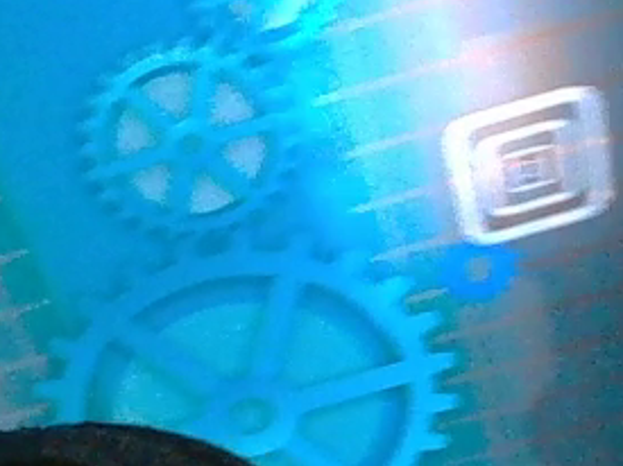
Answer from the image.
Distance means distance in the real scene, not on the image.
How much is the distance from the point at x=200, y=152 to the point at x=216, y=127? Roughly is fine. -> Around 2 centimetres.
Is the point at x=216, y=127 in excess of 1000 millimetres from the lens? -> No
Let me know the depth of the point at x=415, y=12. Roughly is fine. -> Depth: 49 centimetres.
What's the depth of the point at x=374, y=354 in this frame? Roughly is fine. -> Roughly 60 centimetres from the viewpoint.
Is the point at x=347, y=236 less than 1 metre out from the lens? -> Yes
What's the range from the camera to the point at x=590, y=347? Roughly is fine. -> Approximately 61 centimetres.
